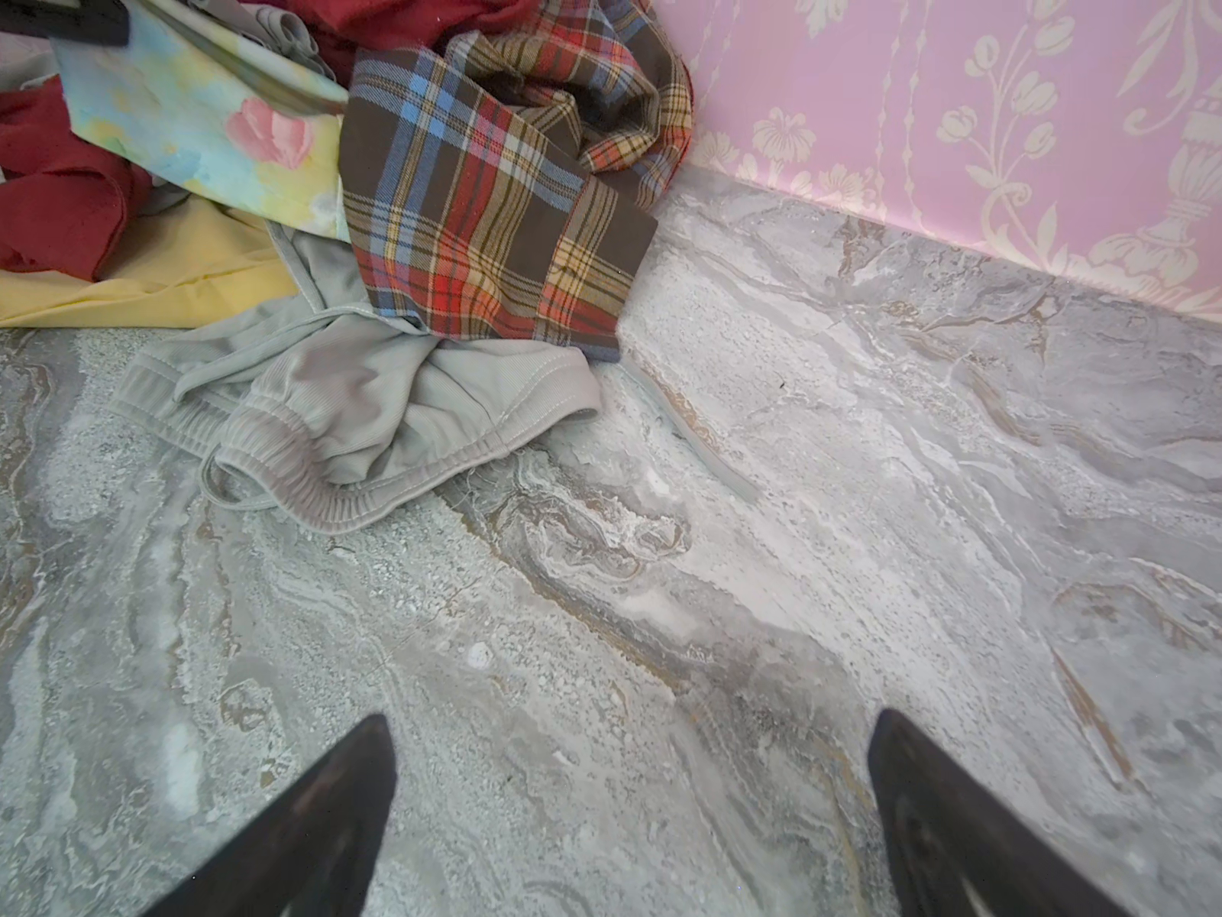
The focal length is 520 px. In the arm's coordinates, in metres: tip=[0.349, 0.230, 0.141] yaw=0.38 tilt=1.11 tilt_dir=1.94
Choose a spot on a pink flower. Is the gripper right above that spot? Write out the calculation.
Pink flower: pixel (263, 131)
Going straight down, the gripper lands at: (610, 802)
Gap right in the picture ~ -0.169 m
Gap up in the picture ~ 0.243 m
Picture right, in the arm's axes = (cos(yaw), sin(yaw)) = (cos(0.38), sin(0.38)) = (0.929, 0.371)
Picture up, in the arm's axes = (-sin(yaw), cos(yaw)) = (-0.371, 0.929)
Move = gap right * picture right + gap up * picture up = -0.169 * (0.929, 0.371) + 0.243 * (-0.371, 0.929) = (-0.247, 0.163) m
Target = tip + move = (0.349, 0.230) + (-0.247, 0.163) = (0.102, 0.393) m
Distance to move = sqrt((-0.247)**2 + 0.163**2) = 0.296 m
Lined up (within 0.02 m)? 0.296 >= 0.02, so no
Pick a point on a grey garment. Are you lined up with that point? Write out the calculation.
Grey garment: pixel (366, 413)
Going straight down, the gripper lands at: (610, 802)
Gap right in the picture ~ -0.120 m
Gap up in the picture ~ 0.146 m
Picture right, in the arm's axes = (cos(yaw), sin(yaw)) = (cos(0.38), sin(0.38)) = (0.929, 0.371)
Picture up, in the arm's axes = (-sin(yaw), cos(yaw)) = (-0.371, 0.929)
Move = gap right * picture right + gap up * picture up = -0.120 * (0.929, 0.371) + 0.146 * (-0.371, 0.929) = (-0.166, 0.091) m
Target = tip + move = (0.349, 0.230) + (-0.166, 0.091) = (0.183, 0.321) m
Distance to move = sqrt((-0.166)**2 + 0.091**2) = 0.189 m
Lined up (within 0.02 m)? 0.189 >= 0.02, so no
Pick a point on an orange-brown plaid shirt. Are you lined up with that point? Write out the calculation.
Orange-brown plaid shirt: pixel (484, 199)
Going straight down, the gripper lands at: (610, 802)
Gap right in the picture ~ -0.072 m
Gap up in the picture ~ 0.249 m
Picture right, in the arm's axes = (cos(yaw), sin(yaw)) = (cos(0.38), sin(0.38)) = (0.929, 0.371)
Picture up, in the arm's axes = (-sin(yaw), cos(yaw)) = (-0.371, 0.929)
Move = gap right * picture right + gap up * picture up = -0.072 * (0.929, 0.371) + 0.249 * (-0.371, 0.929) = (-0.159, 0.205) m
Target = tip + move = (0.349, 0.230) + (-0.159, 0.205) = (0.190, 0.435) m
Distance to move = sqrt((-0.159)**2 + 0.205**2) = 0.259 m
Lined up (within 0.02 m)? 0.259 >= 0.02, so no
